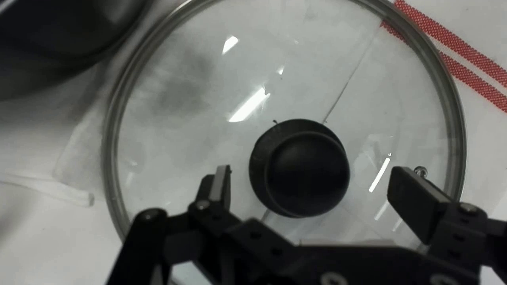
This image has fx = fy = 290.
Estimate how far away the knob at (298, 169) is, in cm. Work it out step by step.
Actual span ≈ 6.3 cm
Opposite edges: (290, 119), (306, 217)
Apparent span = √((306 − 290)² + (217 − 119)²) = 99 px
Depth = focal length × actual span ÷ apparent span = 290 × 6.3 ÷ 99 = 18.5 cm
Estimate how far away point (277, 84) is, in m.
0.21
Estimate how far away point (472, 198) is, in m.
0.22
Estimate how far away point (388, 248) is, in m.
0.10
